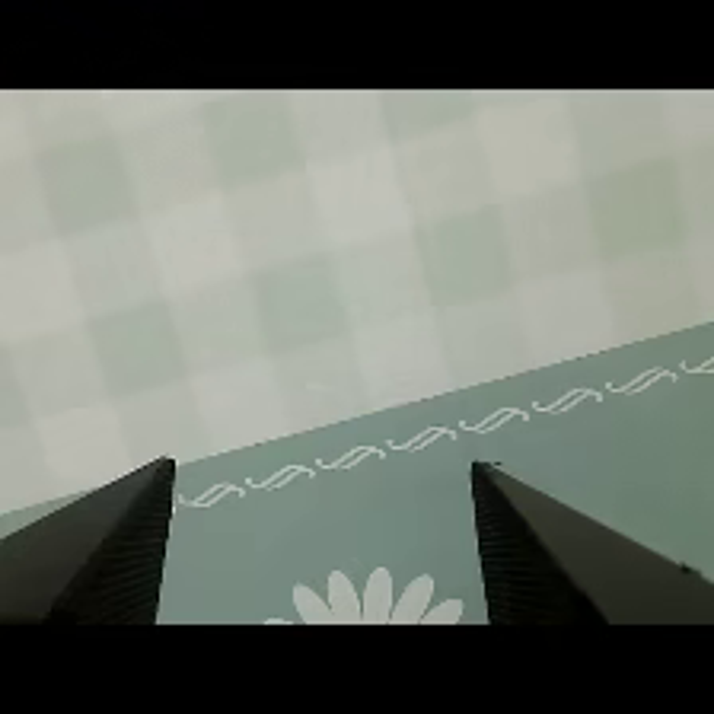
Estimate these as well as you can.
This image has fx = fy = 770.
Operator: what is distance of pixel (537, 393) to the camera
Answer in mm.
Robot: About 357 millimeters from the camera.
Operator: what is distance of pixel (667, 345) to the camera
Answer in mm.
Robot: About 352 millimeters from the camera.
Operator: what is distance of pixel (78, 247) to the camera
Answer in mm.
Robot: About 351 millimeters from the camera.
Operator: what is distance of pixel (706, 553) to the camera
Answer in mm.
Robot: About 367 millimeters from the camera.
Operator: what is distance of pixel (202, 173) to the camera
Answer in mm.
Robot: About 345 millimeters from the camera.
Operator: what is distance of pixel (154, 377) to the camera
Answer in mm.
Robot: About 360 millimeters from the camera.
